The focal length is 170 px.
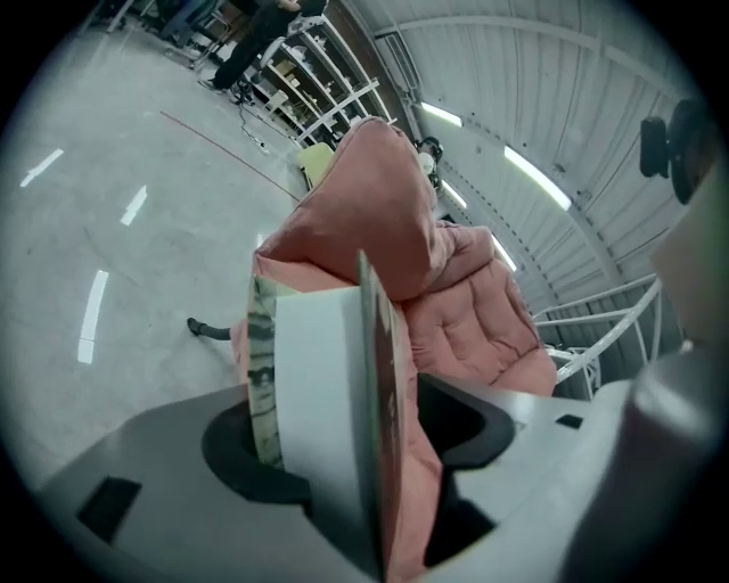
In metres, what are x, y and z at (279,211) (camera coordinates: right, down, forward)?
(-0.550, -0.517, 0.982)

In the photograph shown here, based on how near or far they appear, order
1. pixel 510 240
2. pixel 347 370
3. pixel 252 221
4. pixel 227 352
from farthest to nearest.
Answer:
1. pixel 510 240
2. pixel 252 221
3. pixel 227 352
4. pixel 347 370

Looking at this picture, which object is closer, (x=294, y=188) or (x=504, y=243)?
(x=294, y=188)

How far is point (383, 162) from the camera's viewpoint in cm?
12.6

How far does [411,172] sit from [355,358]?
164mm

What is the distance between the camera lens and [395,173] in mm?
133

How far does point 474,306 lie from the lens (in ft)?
1.636

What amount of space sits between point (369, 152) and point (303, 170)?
7.289ft

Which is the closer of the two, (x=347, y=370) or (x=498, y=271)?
(x=347, y=370)

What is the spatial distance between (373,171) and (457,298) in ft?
1.543

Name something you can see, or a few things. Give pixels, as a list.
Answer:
- book [319,376]

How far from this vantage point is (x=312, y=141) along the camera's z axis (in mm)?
2860

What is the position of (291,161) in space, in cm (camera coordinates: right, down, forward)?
(-83.5, -147.1, 157.6)

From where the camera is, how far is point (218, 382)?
338mm

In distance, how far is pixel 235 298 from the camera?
19.77 inches

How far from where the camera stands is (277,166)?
4.022ft

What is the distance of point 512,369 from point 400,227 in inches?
22.84

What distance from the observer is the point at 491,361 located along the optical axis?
1.414 ft
